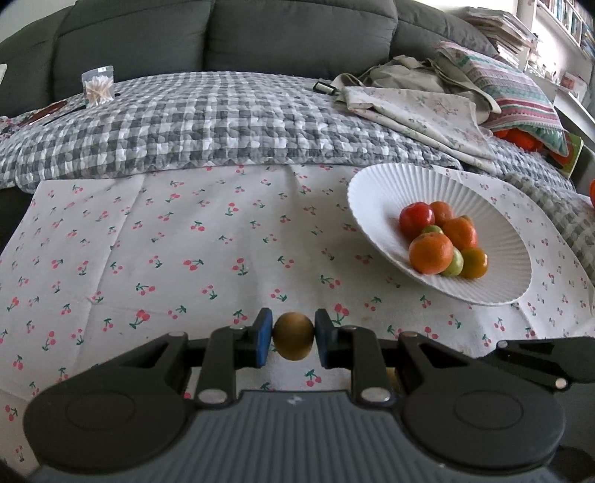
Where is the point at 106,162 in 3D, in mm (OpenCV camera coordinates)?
(-247, -114, 293)

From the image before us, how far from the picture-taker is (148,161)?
0.304 m

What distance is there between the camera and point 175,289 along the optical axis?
0.201 metres

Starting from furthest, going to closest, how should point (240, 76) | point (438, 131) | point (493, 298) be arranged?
point (240, 76)
point (438, 131)
point (493, 298)

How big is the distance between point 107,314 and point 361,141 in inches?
14.25

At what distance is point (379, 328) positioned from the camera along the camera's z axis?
0.629ft

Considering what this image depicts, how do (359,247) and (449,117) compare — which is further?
(449,117)

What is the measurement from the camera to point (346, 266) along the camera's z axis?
233mm

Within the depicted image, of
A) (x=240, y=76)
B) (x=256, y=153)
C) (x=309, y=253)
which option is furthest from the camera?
(x=240, y=76)

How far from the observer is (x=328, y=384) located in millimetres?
158

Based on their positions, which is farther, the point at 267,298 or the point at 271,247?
the point at 271,247

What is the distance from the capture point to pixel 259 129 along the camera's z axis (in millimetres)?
335

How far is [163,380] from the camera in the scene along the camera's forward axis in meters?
0.062

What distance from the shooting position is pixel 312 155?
342 millimetres

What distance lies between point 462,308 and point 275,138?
291 mm

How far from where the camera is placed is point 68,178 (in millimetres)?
285

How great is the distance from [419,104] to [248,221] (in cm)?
47.0

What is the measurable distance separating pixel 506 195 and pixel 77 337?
0.570 m

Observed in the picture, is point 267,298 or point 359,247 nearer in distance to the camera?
point 267,298

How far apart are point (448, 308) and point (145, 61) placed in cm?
91.9

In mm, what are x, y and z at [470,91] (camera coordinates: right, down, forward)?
(406, -360, 461)

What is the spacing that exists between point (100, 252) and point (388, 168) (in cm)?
31.8

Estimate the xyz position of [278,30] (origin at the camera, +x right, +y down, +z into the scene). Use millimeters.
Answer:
(-45, -631, 613)
